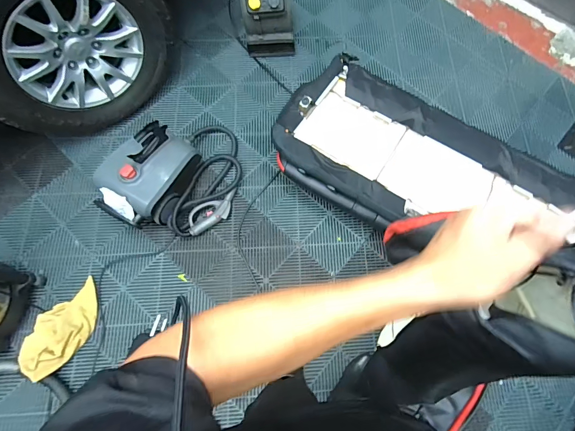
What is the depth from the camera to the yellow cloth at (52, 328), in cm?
127.5
